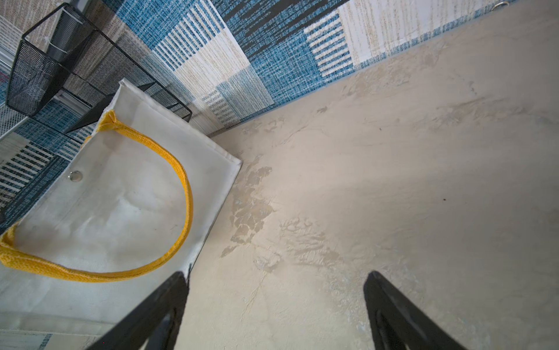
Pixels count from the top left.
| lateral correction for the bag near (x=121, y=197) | left |
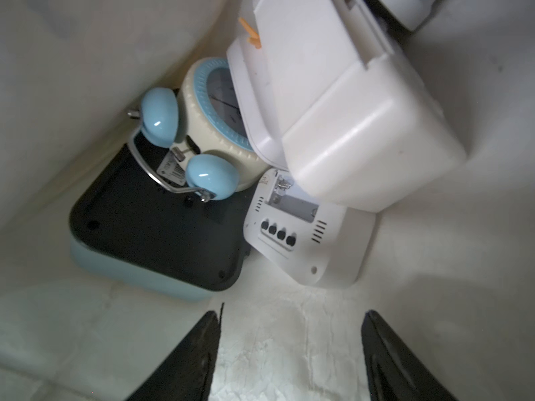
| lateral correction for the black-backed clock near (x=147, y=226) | left |
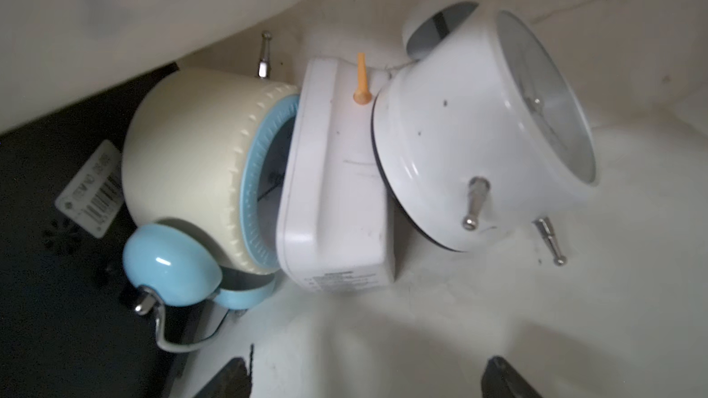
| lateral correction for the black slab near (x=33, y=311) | left |
